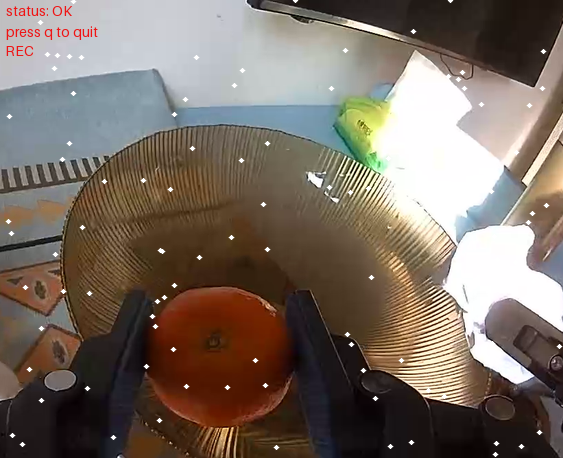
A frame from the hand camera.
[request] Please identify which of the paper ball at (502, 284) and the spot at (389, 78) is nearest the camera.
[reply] paper ball at (502, 284)
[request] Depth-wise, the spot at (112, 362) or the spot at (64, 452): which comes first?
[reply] spot at (64, 452)
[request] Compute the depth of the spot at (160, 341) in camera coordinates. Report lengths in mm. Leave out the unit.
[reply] 100
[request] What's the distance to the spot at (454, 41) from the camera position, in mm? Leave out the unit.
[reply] 523
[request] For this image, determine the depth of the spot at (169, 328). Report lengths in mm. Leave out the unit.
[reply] 102
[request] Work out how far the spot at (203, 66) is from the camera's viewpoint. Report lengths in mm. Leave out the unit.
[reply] 437
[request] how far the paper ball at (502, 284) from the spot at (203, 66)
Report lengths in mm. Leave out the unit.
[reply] 379
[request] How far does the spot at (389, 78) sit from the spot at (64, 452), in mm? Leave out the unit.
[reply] 706
